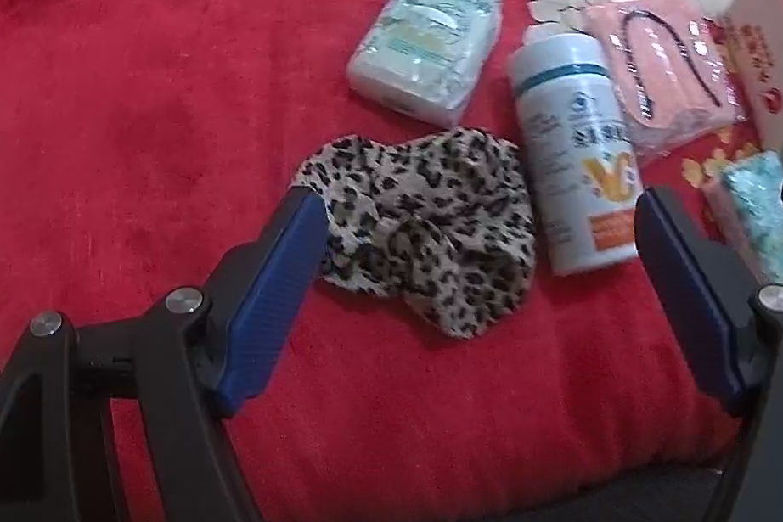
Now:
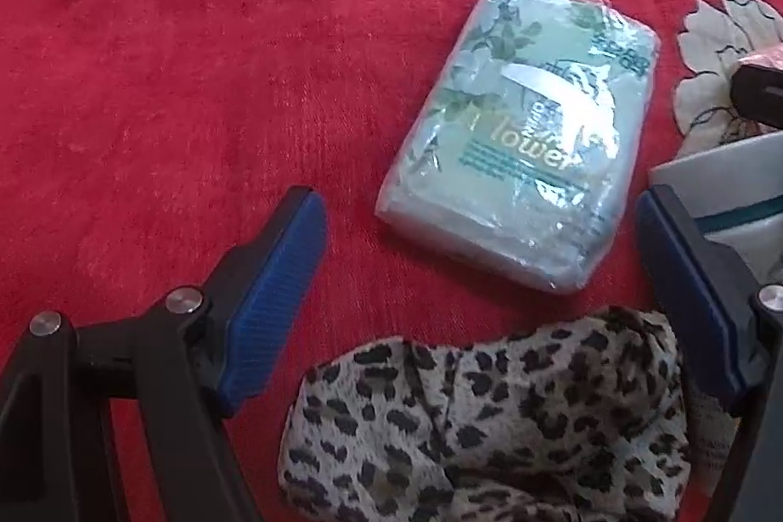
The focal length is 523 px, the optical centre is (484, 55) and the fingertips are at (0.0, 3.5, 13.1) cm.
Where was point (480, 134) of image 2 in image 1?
[398, 35]
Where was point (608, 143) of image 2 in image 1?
[465, 39]
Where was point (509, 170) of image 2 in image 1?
[412, 50]
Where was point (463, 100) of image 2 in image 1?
[390, 21]
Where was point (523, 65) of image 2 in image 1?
[421, 6]
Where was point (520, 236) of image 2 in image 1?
[416, 81]
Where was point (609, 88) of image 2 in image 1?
[465, 16]
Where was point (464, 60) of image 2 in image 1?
[391, 5]
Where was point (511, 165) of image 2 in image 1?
[413, 48]
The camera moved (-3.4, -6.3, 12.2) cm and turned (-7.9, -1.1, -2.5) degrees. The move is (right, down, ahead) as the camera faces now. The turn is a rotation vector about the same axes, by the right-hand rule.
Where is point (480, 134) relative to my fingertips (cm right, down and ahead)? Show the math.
Same point in image 1: (398, 35)
Lens distortion: small
Without the rotation = (398, 35) rotated by (7.9, 1.1, 2.5) degrees = (410, -41)
Shift in y = -41 − 134 = -175 px
Pixels from centre = -41 − 55 = -96 px
Depth = (focal length × move down − pixels from centre × move ahead) ÷ shift = (523 × (-6.3) − (-96) × 12.2) ÷ (-175) = (-3294.9 − (-1171.2)) ÷ (-175) = -2123.7 ÷ (-175) = 12.1 cm
Right of the camera = (x − centre x) × depth ÷ focal length = (480 − 484) × 12.1 ÷ 523 = -0.1 cm
Down from the camera = (y − centre y) × depth ÷ focal length = (134 − 55) × 12.1 ÷ 523 = 1.8 cm
Offset = (right, down, depth) − fingertips = (-0.1, 1.8, 12.1) − (0.0, 3.5, 13.1) = (-0.1, -1.7, -1.0) cm
If I closed now, would that point be between the fingertips? no
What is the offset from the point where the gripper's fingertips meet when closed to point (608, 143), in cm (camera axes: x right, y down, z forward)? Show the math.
Same point in image 1: (465, 39)
Lens distortion: small
Without the rotation = (465, 39) rotated by (7.9, 1.1, 2.5) degrees = (477, -35)
Shift in y = -35 − 143 = -178 px
Pixels from centre = -35 − 55 = -90 px
Depth = (focal length × move down − pixels from centre × move ahead) ÷ shift = (523 × (-6.3) − (-90) × 12.2) ÷ (-178) = (-3294.9 − (-1098)) ÷ (-178) = -2196.9 ÷ (-178) = 12.3 cm
Right of the camera = (x − centre x) × depth ÷ focal length = (608 − 484) × 12.3 ÷ 523 = 2.9 cm
Down from the camera = (y − centre y) × depth ÷ focal length = (143 − 55) × 12.3 ÷ 523 = 2.1 cm
Offset = (right, down, depth) − fingertips = (2.9, 2.1, 12.3) − (0.0, 3.5, 13.1) = (2.9, -1.4, -0.8) cm
If I closed now, would that point be between the fingertips? maybe
